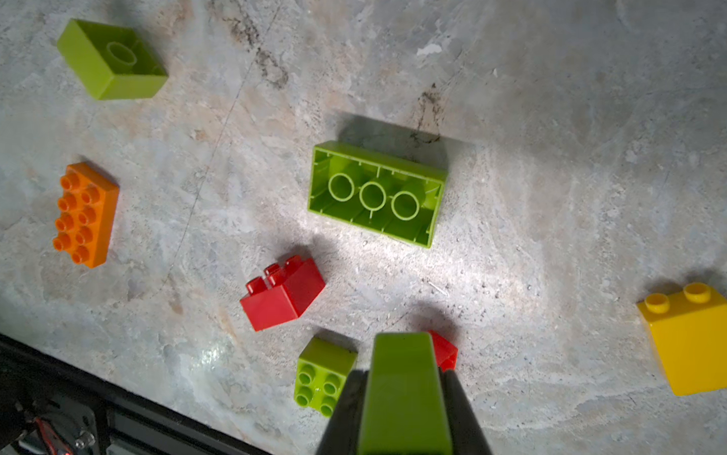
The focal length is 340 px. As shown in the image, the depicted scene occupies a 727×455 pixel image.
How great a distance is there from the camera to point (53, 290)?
11.97 inches

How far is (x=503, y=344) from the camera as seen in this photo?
0.192m

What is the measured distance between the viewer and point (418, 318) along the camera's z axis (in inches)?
8.00

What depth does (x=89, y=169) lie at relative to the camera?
241 millimetres

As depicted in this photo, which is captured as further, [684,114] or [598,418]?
[598,418]

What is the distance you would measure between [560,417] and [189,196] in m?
0.256

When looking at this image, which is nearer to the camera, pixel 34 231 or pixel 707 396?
pixel 707 396

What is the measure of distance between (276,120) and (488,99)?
0.112m

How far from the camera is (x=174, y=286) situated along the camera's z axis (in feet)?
0.848

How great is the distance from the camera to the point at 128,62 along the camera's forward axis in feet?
0.628

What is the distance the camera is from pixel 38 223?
0.282 meters

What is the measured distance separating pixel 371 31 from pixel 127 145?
0.171 meters

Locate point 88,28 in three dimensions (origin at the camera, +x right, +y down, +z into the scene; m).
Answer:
(-0.135, -0.093, 0.175)

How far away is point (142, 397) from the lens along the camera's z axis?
0.323 metres

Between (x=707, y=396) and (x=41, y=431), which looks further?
(x=41, y=431)

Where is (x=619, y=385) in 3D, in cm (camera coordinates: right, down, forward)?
(14.0, 8.0, 18.0)

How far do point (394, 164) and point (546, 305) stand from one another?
10.8cm

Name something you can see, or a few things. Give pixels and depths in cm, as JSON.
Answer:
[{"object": "table", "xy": [585, 51], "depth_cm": 13.2}]
